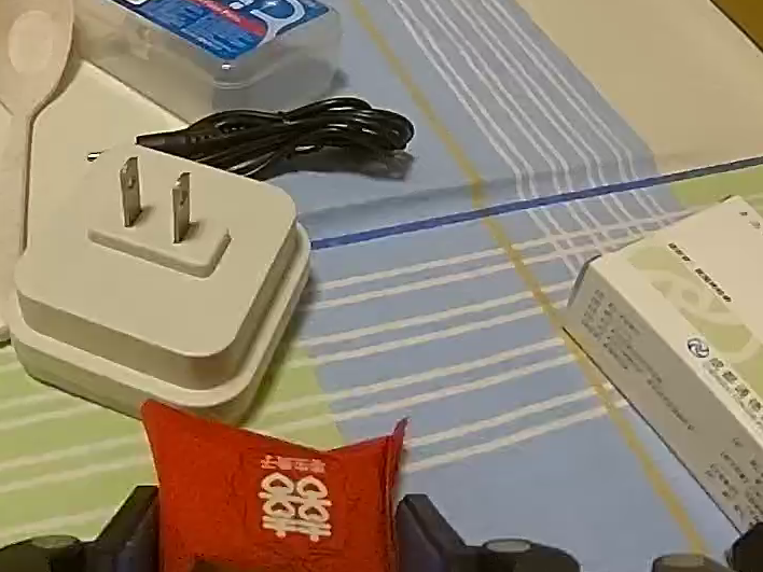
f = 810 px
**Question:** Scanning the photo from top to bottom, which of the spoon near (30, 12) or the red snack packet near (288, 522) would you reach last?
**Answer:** The red snack packet.

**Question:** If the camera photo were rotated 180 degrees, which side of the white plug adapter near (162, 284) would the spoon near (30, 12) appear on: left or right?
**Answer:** Right.

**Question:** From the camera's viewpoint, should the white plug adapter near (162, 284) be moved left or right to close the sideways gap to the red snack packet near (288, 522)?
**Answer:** Right.

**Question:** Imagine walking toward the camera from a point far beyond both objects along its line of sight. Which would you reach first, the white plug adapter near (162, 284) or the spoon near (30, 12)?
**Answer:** The spoon.

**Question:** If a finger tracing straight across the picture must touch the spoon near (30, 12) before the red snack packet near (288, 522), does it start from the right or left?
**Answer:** Left.

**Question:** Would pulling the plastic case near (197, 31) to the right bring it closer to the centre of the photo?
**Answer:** Yes.

